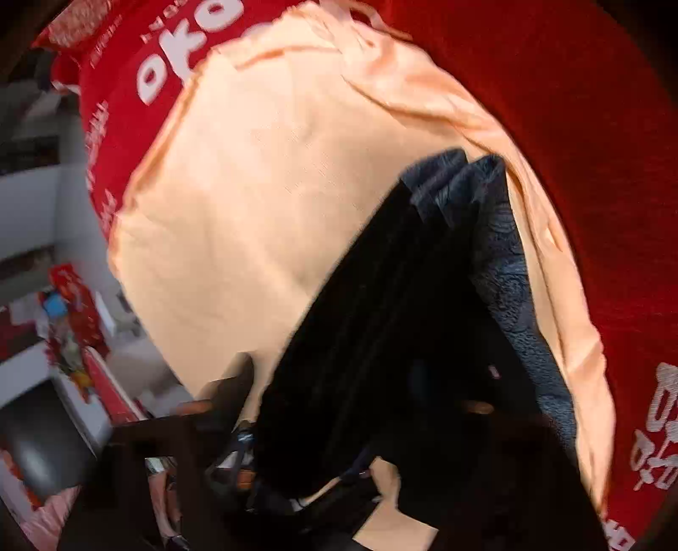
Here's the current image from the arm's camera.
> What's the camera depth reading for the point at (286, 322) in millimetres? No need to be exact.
238 mm.
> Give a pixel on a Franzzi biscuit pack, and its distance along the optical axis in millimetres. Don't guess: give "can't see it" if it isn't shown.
can't see it
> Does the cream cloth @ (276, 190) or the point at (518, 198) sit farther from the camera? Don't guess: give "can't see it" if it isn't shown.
The cream cloth @ (276, 190).
